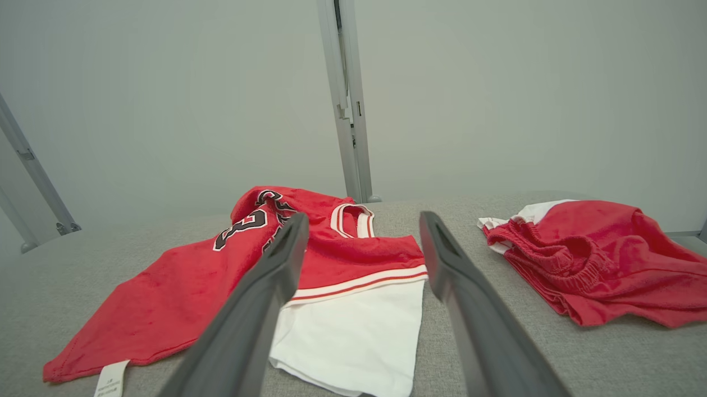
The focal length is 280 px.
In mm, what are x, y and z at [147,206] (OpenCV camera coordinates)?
(-657, 26, 869)

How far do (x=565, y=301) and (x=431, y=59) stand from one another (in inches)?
22.76

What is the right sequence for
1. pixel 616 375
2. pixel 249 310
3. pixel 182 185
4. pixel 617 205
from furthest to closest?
pixel 182 185, pixel 617 205, pixel 616 375, pixel 249 310

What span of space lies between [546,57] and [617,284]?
23.28 inches

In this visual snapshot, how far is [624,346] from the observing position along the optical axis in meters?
0.205

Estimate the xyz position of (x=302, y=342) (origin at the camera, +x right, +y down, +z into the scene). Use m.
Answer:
(-0.043, 0.122, 0.233)

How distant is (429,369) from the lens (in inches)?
8.21

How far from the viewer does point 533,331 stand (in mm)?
227

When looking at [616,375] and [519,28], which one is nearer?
[616,375]

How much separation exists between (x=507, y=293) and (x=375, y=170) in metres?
0.539

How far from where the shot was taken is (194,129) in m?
0.750

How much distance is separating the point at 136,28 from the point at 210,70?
200 millimetres

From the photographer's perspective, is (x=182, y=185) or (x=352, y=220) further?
(x=182, y=185)

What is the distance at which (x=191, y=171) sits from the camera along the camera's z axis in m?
0.803

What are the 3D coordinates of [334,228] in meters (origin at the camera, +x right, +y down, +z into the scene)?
(-0.025, 0.040, 0.368)

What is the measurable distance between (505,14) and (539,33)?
0.295 feet

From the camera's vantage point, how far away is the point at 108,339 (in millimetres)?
253

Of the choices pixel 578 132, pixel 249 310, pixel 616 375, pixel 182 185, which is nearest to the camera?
pixel 249 310

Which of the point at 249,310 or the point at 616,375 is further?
the point at 616,375

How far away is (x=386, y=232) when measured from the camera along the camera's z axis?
38.1 cm

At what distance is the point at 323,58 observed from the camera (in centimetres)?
65.2

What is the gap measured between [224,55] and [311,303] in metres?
0.657

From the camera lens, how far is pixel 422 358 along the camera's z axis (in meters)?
0.217
